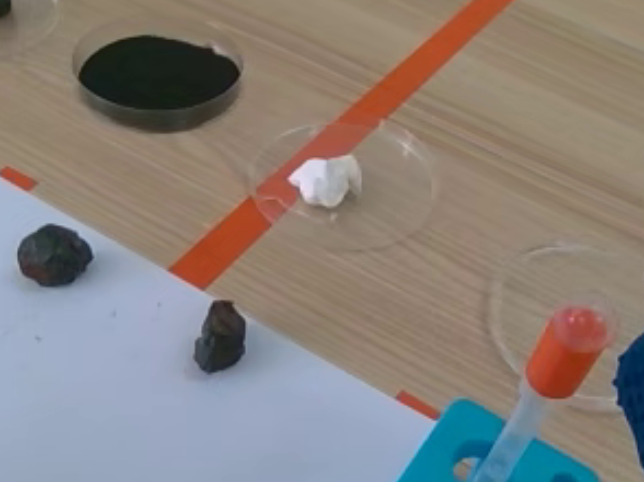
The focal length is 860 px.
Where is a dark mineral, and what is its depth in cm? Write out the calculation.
Pixel: (51, 257)
Endpoints: (31, 234), (76, 279)
Span in the image = √((76 − 31)² + (279 − 234)²) = 64 px
Real span ≈ 2.5 cm
Distance from the camera = focal length × real span ÷ span in the image = 860 × 2.5 ÷ 64 = 33.6 cm
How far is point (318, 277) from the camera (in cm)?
38.3
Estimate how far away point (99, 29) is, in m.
0.479
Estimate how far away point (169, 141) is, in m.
0.429
